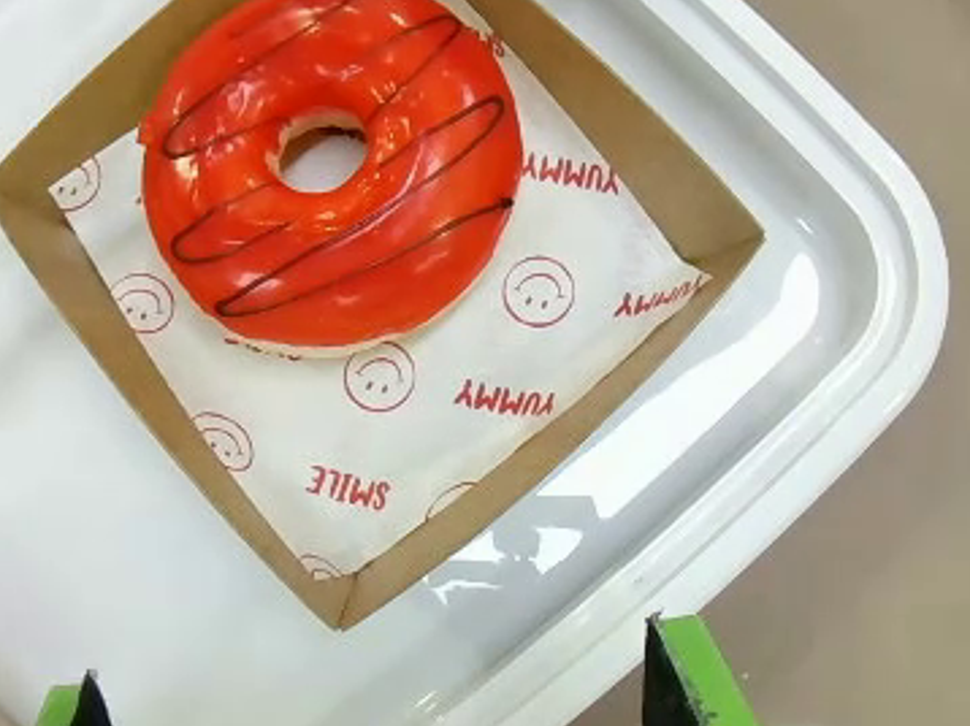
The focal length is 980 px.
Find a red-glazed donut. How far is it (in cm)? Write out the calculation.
Location: (350, 264)
Endpoints: (147, 208), (515, 116)
Apparent span = √((515 - 147)² + (208 - 116)²) = 379 px
True span ≈ 8.8 cm
Depth = focal length · true span / apparent span = 980 · 8.8 / 379 = 22.8 cm
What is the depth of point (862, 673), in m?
0.219
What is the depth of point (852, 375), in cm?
20.6
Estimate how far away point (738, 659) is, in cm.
22.5
